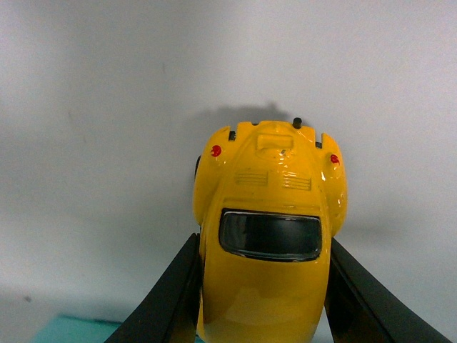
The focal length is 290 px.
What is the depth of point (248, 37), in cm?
9.2
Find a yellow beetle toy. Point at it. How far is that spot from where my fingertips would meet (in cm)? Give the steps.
Where the fingertips would meet: at (253, 235), depth ≈ 10.2 cm
Yellow beetle toy: at (270, 236), depth ≈ 7.4 cm
Forward = object depth - fingertip depth = 7.4 - 10.2 = -2.8 cm
Right of the fingertips ≈ 0.2 cm
Down from the fingertips ≈ -0.6 cm
Total distance = √(forward² + right² + down²) = √((-2.8)² + 0.2² + (-0.6)²) = 2.9 cm
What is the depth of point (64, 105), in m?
0.117
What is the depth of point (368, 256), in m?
0.124
